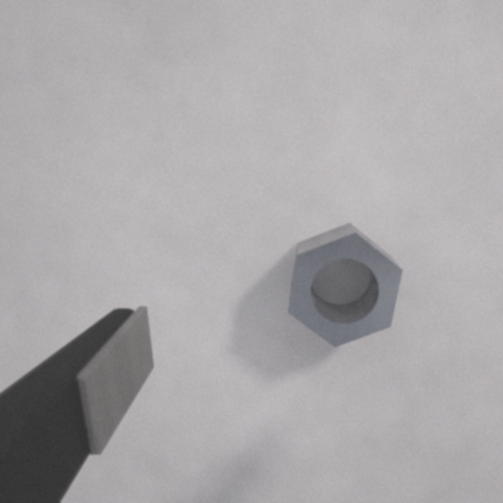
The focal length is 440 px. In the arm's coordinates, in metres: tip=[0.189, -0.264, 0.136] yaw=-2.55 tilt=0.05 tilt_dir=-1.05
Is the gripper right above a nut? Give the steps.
Nut: at (352, 313)
Going straight down, the gripper lands at: (329, 268)
Error right in the image ≈ 0.008 m
Error up in the image ≈ -0.015 m
Image right, in the arm's axes = (cos(yaw), sin(yaw)) = (cos(-2.55), sin(-2.55)) = (-0.830, -0.558)
Image up, in the arm's axes = (-sin(yaw), cos(yaw)) = (0.558, -0.830)
Move = error right * image right + error up * image up = 0.008 * (-0.830, -0.558) + (-0.015) * (0.558, -0.830) = (-0.015, 0.008) m
New position = tip + move = (0.189, -0.264) + (-0.015, 0.008) = (0.174, -0.256) m
Length of the move = sqrt((-0.015)^2 + 0.008^2) = 0.017 m
Lined up (within 0.02 m)? 0.017 < 0.02, so yes
